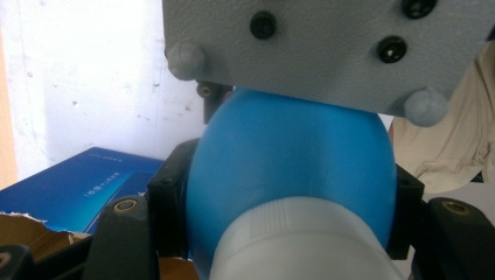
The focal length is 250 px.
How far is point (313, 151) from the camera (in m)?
0.070
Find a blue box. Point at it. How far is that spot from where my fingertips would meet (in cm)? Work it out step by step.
Where the fingertips would meet: pixel (269, 157), depth ≈ 11.4 cm
Blue box: pixel (75, 189), depth ≈ 25.6 cm
Ahead = object depth - fingertip depth = 25.6 - 11.4 = 14.2 cm
Right of the fingertips ≈ -18.5 cm
Down from the fingertips ≈ 4.3 cm
Distance = sqrt(ahead^2 + right^2 + down^2) = sqrt(14.2^2 + (-18.5)^2 + 4.3^2) = 23.7 cm
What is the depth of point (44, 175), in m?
0.269
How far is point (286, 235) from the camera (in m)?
0.055
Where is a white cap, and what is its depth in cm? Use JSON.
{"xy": [298, 245], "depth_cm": 5.2}
